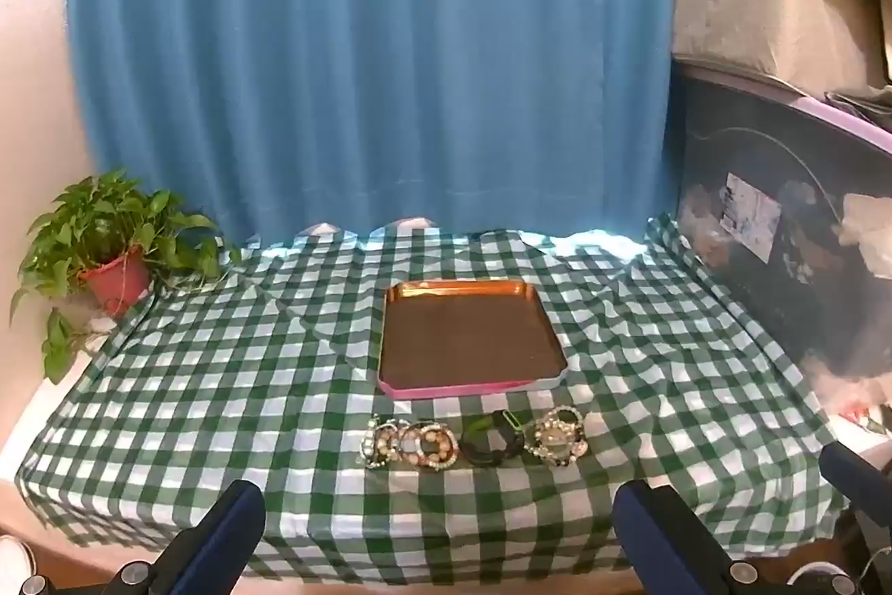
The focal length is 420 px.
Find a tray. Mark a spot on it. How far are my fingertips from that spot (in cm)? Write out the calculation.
Where the fingertips would meet: pixel (436, 469), depth: about 13.1 cm
Tray: pixel (470, 387), depth: about 52.0 cm
Ahead = object depth - fingertip depth = 52.0 - 13.1 = 38.9 cm
Right of the fingertips: about 4.2 cm
Down from the fingertips: about -0.1 cm
Straight-line distance = sqrt(ahead^2 + right^2 + down^2) = sqrt(38.9^2 + 4.2^2 + (-0.1)^2) = 39.1 cm
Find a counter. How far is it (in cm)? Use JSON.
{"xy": [198, 391], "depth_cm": 54.0}
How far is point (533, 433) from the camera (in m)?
0.475
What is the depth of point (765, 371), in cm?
52.1
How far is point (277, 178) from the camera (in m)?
0.754
